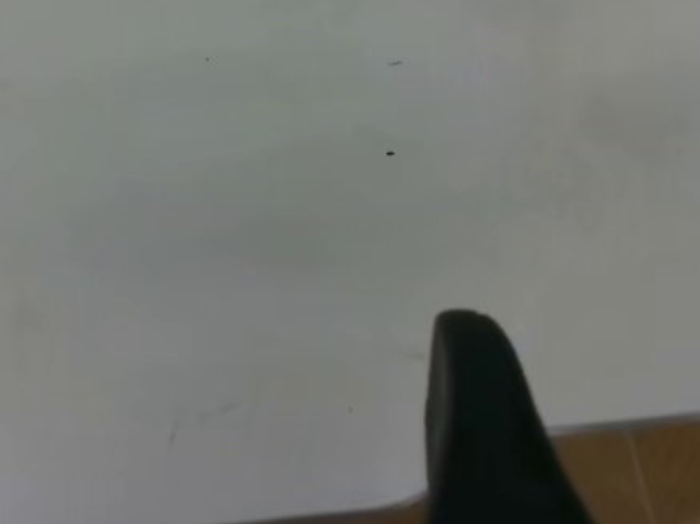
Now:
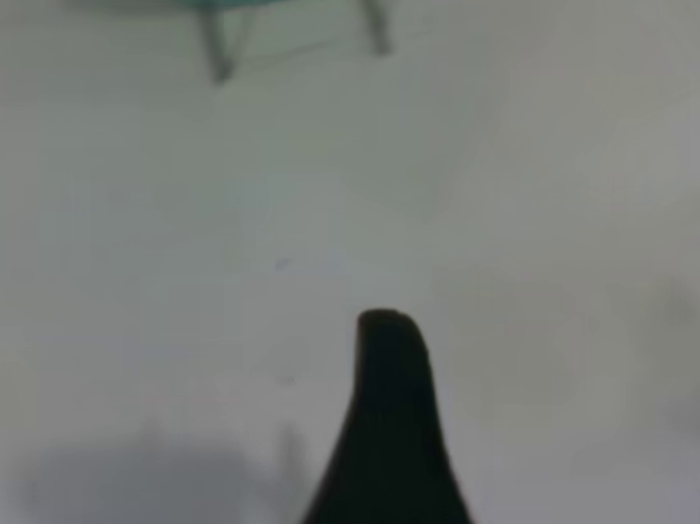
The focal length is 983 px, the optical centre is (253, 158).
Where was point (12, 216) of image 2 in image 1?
[152, 4]
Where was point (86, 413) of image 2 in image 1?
[196, 162]
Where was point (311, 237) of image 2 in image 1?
[421, 43]
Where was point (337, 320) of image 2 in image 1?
[438, 112]
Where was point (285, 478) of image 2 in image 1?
[374, 235]
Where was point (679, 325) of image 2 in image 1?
out of view
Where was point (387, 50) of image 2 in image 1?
out of view
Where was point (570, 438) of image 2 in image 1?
[666, 234]
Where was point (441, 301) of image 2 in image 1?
[543, 106]
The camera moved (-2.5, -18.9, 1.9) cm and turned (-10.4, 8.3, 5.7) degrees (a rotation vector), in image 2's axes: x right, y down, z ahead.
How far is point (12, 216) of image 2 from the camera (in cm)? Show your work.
In image 1: (152, 4)
Lens distortion: small
Without the rotation = (152, 4) rotated by (10.4, -8.3, -5.7) degrees = (-29, -174)
Shift in y = -174 - 216 = -390 px
Pixels from centre = -174 - 158 = -332 px
Depth = (focal length * move down - pixels from centre * move ahead) / shift = (983 * (-18.9) - (-332) * 1.9) / (-390) = (-18578.7 - (-630.8)) / (-390) = -17947.9 / (-390) = 46.0 cm
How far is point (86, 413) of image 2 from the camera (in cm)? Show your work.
In image 1: (196, 162)
Lens distortion: small
Without the rotation = (196, 162) rotated by (10.4, -8.3, -5.7) degrees = (40, -7)
Shift in y = -7 - 413 = -420 px
Pixels from centre = -7 - 158 = -165 px
Depth = (focal length * move down - pixels from centre * move ahead) / shift = (983 * (-18.9) - (-165) * 1.9) / (-420) = (-18578.7 - (-313.5)) / (-420) = -18265.2 / (-420) = 43.5 cm
